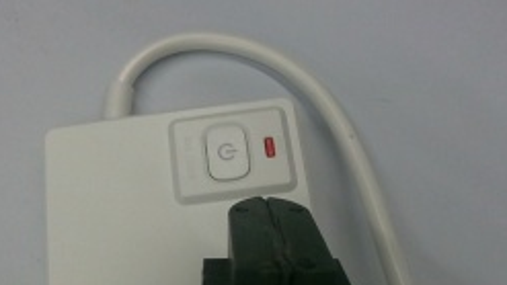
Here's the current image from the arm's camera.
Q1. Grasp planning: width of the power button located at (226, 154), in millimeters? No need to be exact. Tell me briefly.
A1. Something like 13 millimetres.

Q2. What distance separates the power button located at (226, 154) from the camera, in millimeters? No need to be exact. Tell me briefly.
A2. The camera is 141 millimetres from the power button located at (226, 154).

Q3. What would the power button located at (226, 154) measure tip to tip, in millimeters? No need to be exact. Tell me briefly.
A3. Best guess, 18 millimetres.

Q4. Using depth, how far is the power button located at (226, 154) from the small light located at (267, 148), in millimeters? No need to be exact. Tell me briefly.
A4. That's roughly 13 millimetres.

